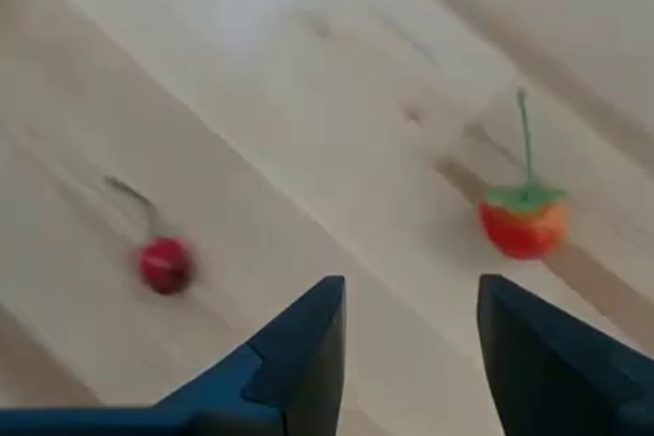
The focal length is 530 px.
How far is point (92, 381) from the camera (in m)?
0.22
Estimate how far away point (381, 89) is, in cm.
17.3
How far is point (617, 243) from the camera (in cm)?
16.8
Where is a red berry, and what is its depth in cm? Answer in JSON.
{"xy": [166, 267], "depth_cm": 19.6}
